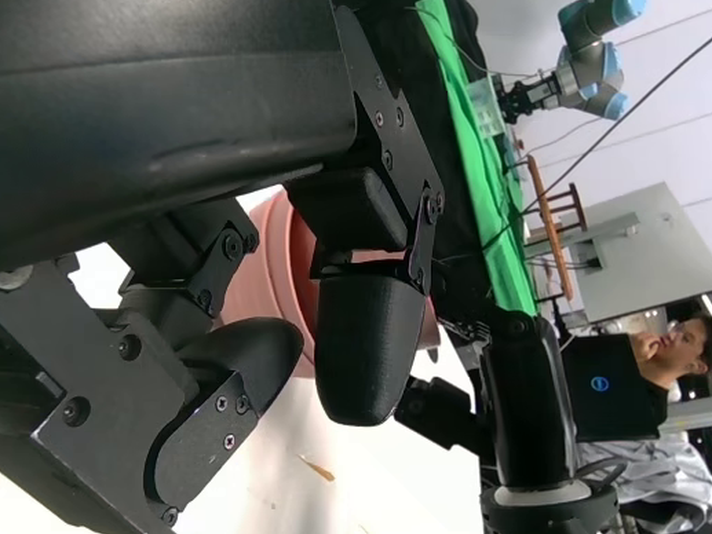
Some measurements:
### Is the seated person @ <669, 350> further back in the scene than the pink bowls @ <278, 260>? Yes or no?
yes

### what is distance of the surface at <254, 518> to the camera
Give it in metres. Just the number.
0.297

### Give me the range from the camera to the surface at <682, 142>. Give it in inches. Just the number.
90.8

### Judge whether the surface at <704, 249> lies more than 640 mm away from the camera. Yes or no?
yes

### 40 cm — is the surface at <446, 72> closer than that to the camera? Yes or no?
no

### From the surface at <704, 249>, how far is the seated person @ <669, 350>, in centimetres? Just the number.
41.5

